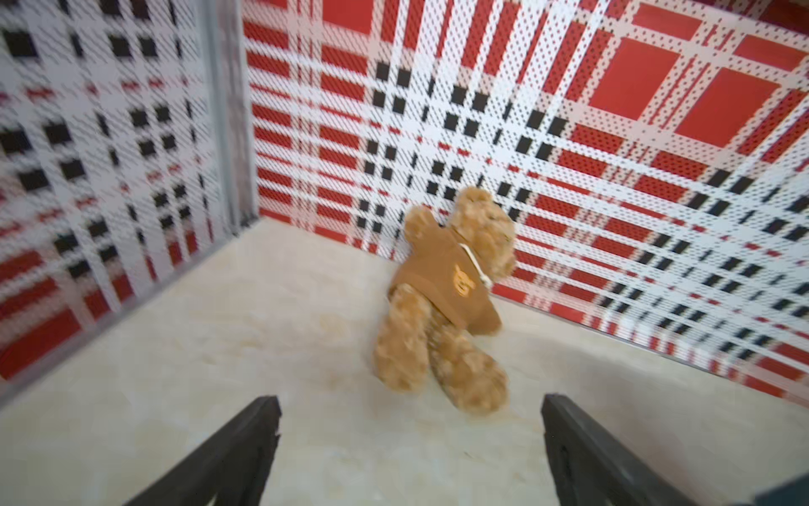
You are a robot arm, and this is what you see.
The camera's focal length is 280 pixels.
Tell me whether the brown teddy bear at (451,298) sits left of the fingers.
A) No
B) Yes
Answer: A)
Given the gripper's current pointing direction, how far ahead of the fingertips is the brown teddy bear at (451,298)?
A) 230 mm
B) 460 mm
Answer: A)
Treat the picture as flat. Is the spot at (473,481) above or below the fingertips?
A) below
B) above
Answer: A)
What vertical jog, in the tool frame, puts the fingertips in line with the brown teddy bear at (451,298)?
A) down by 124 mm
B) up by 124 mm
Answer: A)
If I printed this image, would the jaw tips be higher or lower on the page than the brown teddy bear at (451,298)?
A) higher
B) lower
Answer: B)
